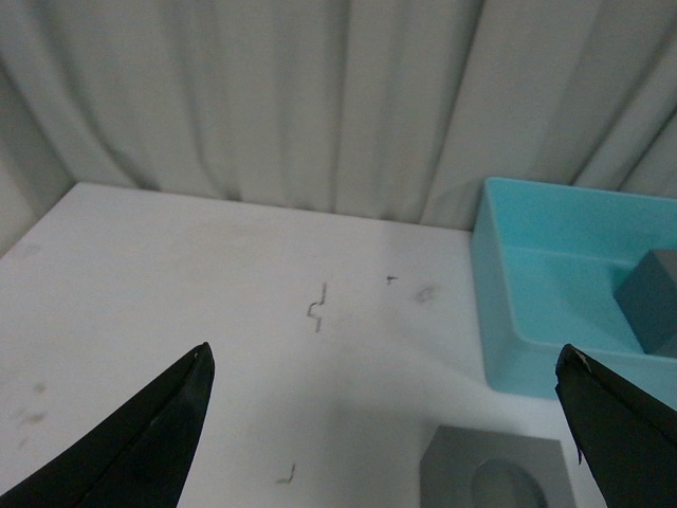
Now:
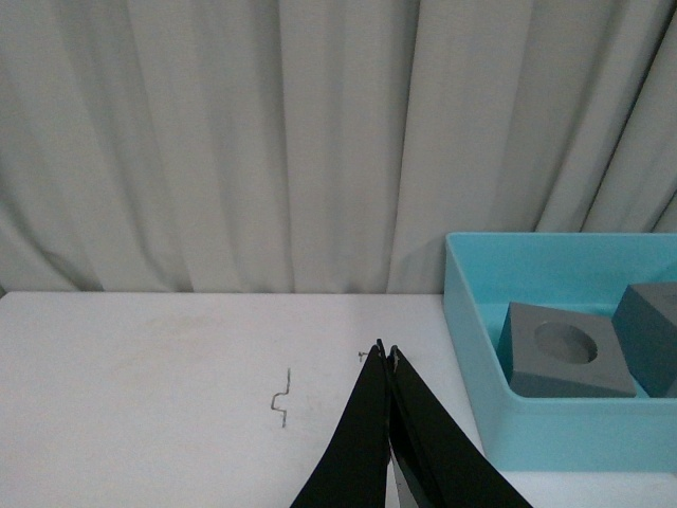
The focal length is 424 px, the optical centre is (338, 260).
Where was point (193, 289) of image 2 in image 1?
[241, 199]
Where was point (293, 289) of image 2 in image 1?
[333, 210]
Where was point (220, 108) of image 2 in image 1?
[287, 31]
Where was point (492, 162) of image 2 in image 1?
[545, 113]
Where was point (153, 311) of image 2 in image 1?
[206, 216]
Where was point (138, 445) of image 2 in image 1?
[196, 330]
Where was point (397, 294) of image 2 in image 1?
[429, 226]
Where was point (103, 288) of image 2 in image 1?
[160, 188]
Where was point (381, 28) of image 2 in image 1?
out of view
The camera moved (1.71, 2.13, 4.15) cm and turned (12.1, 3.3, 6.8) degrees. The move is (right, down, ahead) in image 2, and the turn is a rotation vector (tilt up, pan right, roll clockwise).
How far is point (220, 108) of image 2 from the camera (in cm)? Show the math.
Same point in image 1: (287, 31)
Lens distortion: small
Corrected for the turn = (287, 31) rotated by (-12.1, -3.3, -6.8) degrees = (247, 143)
Disparity in y = 143 - 108 = 35 px
Pixels from centre = 143 - 260 = -117 px
Depth = (focal length * move down - pixels from centre * move ahead) / disparity = (424 * 2.13 - (-117) * 4.15) / 35 = (903.12 - (-485.55)) / 35 = 1388.67 / 35 = 39.7 cm
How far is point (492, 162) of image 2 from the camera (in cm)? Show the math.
Same point in image 1: (545, 113)
Lens distortion: small
Corrected for the turn = (545, 113) rotated by (-12.1, -3.3, -6.8) degrees = (494, 190)
Disparity in y = 190 - 162 = 28 px
Pixels from centre = 190 - 260 = -70 px
Depth = (focal length * move down - pixels from centre * move ahead) / disparity = (424 * 2.13 - (-70) * 4.15) / 28 = (903.12 - (-290.5)) / 28 = 1193.62 / 28 = 42.6 cm
